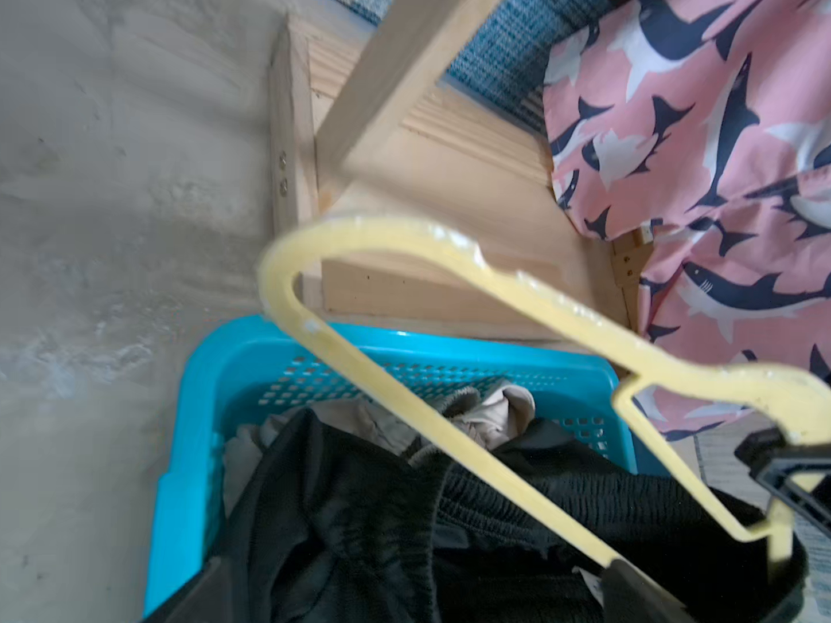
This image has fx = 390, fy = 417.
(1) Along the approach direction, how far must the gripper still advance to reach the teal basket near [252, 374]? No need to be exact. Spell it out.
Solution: Nine centimetres
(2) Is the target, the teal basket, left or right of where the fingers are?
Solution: Left
